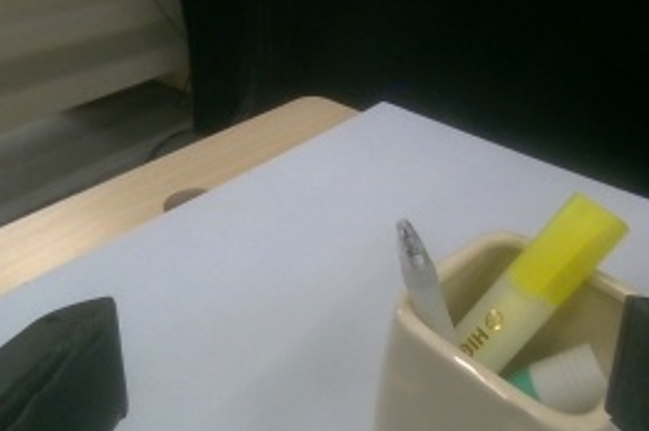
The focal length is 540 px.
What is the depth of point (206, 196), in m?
0.429
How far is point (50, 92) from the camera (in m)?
1.416
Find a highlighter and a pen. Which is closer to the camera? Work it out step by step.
Highlighter: at (553, 266), depth: about 20.0 cm
Pen: at (414, 263), depth: about 17.9 cm
Comparison: 17.9 < 20.0
Closer: pen
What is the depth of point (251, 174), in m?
0.456
